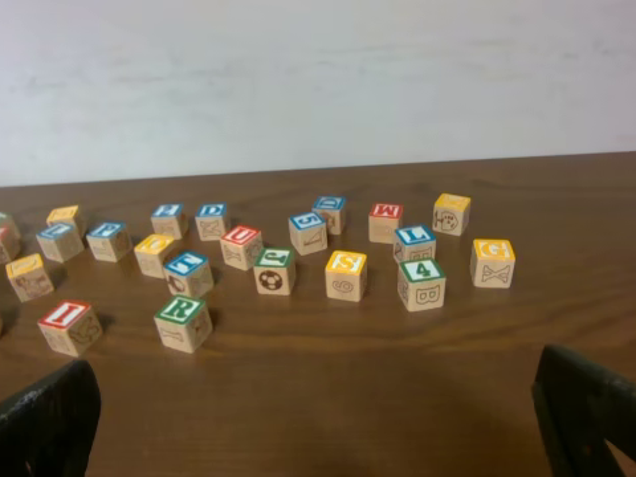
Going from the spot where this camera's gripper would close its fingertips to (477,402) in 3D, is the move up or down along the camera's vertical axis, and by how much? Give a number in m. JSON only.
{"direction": "down", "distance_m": 0.070}

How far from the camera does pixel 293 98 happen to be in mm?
569

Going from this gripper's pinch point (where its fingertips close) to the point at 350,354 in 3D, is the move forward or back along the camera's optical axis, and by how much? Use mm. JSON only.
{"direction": "forward", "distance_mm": 224}

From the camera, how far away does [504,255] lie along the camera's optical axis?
1.176 ft

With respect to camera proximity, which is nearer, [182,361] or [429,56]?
[182,361]

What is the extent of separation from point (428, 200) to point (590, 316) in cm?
22.1

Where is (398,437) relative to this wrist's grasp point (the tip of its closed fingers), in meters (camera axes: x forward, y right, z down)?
(0.165, 0.051, 0.086)

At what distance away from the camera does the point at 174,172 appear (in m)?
0.632

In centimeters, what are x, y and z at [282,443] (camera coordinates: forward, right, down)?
(26.2, -2.2, 12.5)

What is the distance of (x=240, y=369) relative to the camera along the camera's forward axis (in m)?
0.313

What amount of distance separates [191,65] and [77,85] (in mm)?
163

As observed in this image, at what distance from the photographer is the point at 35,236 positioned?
50.6cm

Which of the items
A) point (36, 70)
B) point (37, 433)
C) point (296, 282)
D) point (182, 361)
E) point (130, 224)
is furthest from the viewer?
point (36, 70)

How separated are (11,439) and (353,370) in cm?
25.8

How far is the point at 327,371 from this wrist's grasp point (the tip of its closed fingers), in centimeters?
22.0

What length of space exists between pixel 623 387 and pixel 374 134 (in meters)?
0.545

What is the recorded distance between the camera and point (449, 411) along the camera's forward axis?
0.272 meters

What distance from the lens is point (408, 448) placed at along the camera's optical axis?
0.254 metres

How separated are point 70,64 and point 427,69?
46.4cm

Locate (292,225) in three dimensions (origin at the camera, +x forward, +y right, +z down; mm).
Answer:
(428, -26, -13)

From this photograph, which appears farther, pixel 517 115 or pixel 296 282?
pixel 517 115

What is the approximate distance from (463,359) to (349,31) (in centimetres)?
40.7

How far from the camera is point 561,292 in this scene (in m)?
0.360

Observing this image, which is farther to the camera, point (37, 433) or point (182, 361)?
point (182, 361)

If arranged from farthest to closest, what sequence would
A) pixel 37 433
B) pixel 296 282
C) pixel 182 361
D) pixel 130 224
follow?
1. pixel 130 224
2. pixel 296 282
3. pixel 182 361
4. pixel 37 433

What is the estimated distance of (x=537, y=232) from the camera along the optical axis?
1.435 ft

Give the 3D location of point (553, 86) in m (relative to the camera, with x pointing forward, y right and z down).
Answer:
(0.550, 0.299, -0.193)
